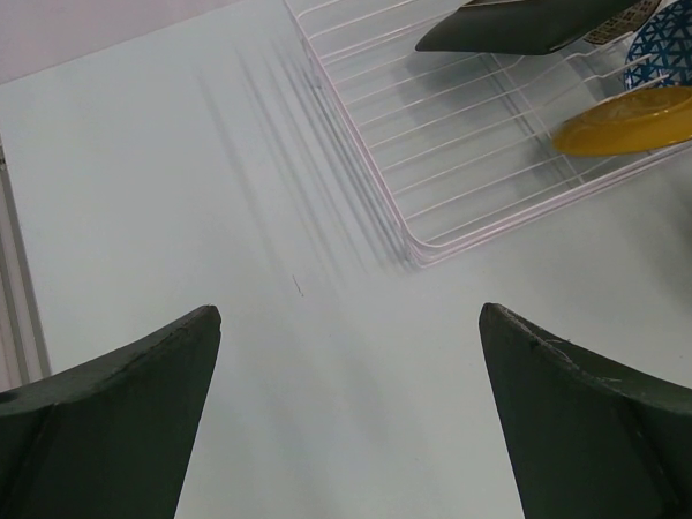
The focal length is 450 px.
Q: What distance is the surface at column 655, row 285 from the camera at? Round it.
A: around 43cm
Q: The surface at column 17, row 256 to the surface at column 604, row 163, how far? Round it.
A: around 64cm
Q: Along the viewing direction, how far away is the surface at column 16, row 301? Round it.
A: around 47cm
